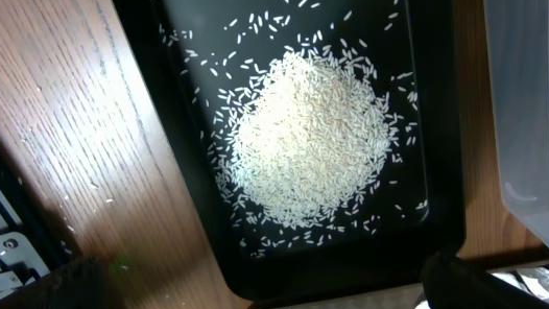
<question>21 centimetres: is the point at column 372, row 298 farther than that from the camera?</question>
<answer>Yes.</answer>
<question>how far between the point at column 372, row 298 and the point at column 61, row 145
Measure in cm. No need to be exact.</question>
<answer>About 31 centimetres.</answer>
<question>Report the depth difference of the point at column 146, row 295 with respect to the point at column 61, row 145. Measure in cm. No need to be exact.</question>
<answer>About 7 centimetres.</answer>
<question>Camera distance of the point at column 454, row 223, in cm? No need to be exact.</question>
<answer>About 28 centimetres.</answer>
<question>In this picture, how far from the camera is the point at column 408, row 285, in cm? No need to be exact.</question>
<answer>About 31 centimetres.</answer>
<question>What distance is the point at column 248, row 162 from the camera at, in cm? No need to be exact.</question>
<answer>About 27 centimetres.</answer>
